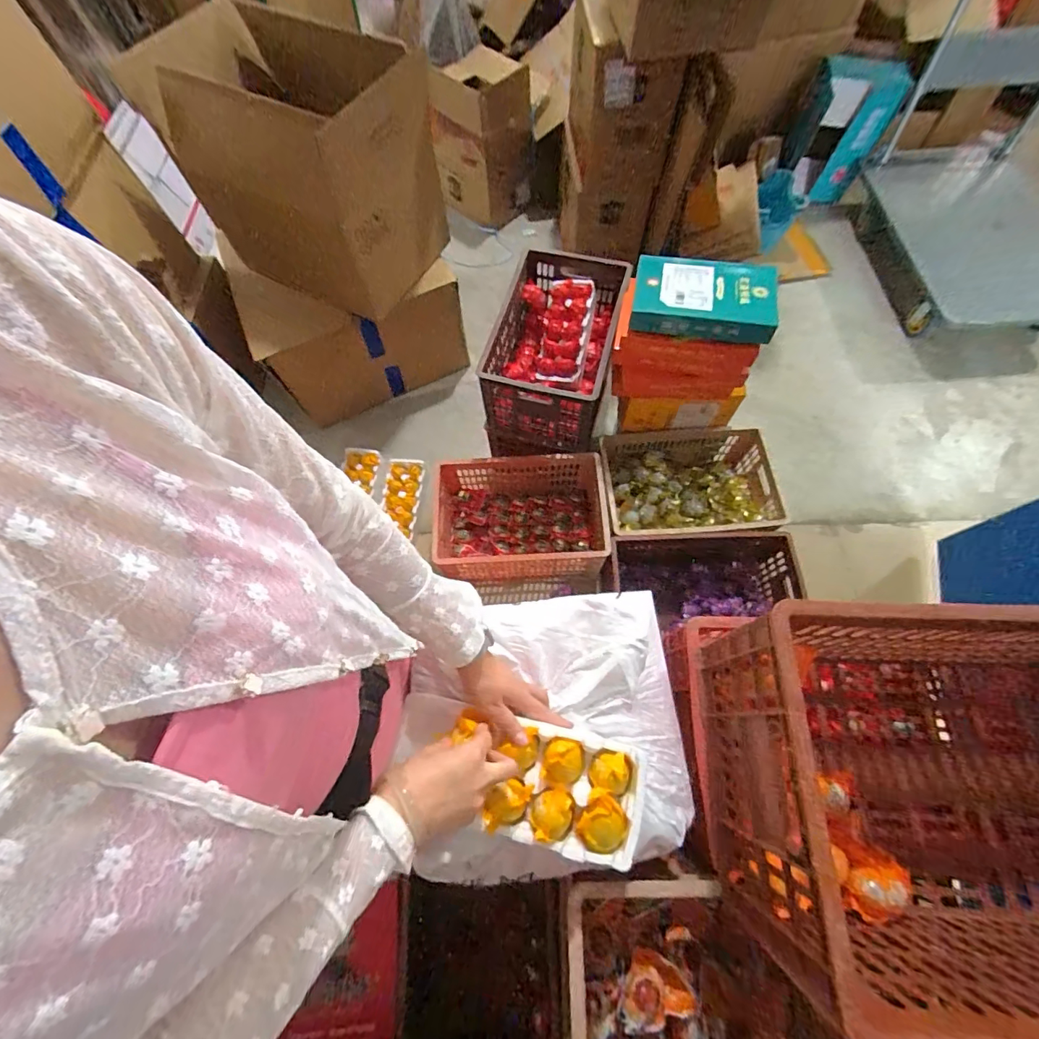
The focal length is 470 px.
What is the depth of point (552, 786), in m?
0.506
